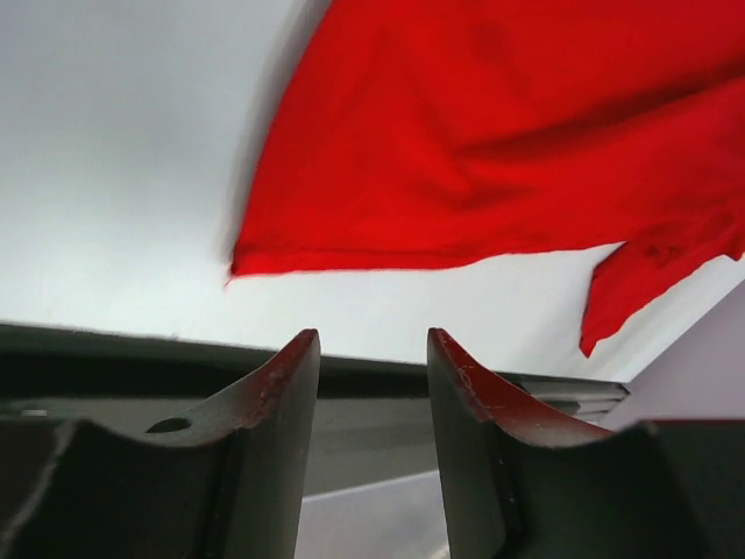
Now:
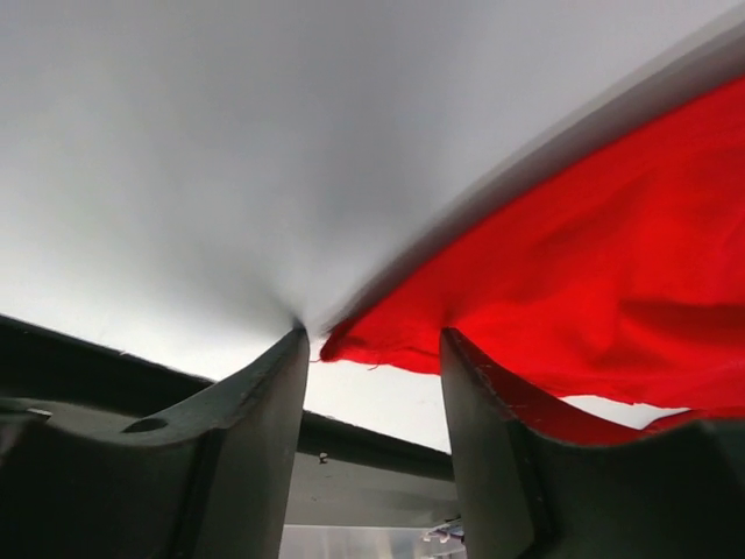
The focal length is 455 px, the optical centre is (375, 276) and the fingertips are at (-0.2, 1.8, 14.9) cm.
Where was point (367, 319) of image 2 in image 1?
[248, 218]
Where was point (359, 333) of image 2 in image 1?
[248, 238]
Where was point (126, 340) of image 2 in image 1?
[72, 314]
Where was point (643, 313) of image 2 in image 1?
[483, 153]
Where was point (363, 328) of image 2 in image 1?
[249, 231]
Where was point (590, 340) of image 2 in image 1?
[447, 188]
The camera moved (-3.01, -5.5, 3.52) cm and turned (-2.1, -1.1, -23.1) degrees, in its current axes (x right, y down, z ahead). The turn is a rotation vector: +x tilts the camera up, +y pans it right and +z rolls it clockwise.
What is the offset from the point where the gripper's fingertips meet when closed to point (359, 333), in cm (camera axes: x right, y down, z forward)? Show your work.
Match in image 1: (248, 238)
Lens distortion: small
With the camera's turn undone = (248, 238) rotated by (2.1, 1.1, 23.1) degrees = (285, 177)
Disparity in y = 177 − 333 = -156 px
Pixels from centre = 177 − 276 = -99 px
Depth = (focal length × move down − pixels from centre × move ahead) ÷ disparity = (455 × (-5.5) − (-99) × 3.52) ÷ (-156) = (-2502.5 − (-348.48)) ÷ (-156) = -2154.02 ÷ (-156) = 13.8 cm
Right of the camera = (x − centre x) × depth ÷ focal length = (359 − 375) × 13.8 ÷ 455 = -0.5 cm
Down from the camera = (y − centre y) × depth ÷ focal length = (333 − 276) × 13.8 ÷ 455 = 1.7 cm
From the fingertips = (right, down, depth) − fingertips = (-0.5, 1.7, 13.8) − (-0.2, 1.8, 14.9) = (-0.3, -0.1, -1.1) cm
Would the fingertips close on that exact spot? yes
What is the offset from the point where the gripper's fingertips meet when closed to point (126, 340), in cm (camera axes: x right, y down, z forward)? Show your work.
Match in image 1: (72, 314)
Lens distortion: small
With the camera's turn undone = (72, 314) rotated by (2.1, 1.1, 23.1) degrees = (96, 178)
Disparity in y = 178 − 340 = -162 px
Pixels from centre = 178 − 276 = -98 px
Depth = (focal length × move down − pixels from centre × move ahead) ÷ disparity = (455 × (-5.5) − (-98) × 3.52) ÷ (-162) = (-2502.5 − (-344.96)) ÷ (-162) = -2157.54 ÷ (-162) = 13.3 cm
Right of the camera = (x − centre x) × depth ÷ focal length = (126 − 375) × 13.3 ÷ 455 = -7.3 cm
Down from the camera = (y − centre y) × depth ÷ focal length = (340 − 276) × 13.3 ÷ 455 = 1.9 cm
From the fingertips = (right, down, depth) − fingertips = (-7.3, 1.9, 13.3) − (-0.2, 1.8, 14.9) = (-7.1, 0.1, -1.6) cm
Would the fingertips close on that exact spot? no
